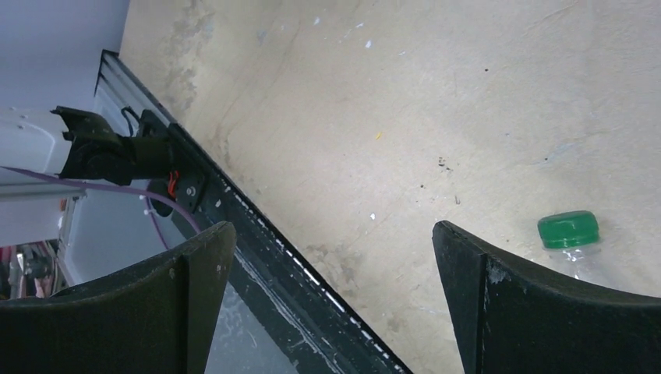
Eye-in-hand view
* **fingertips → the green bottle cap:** 151 mm
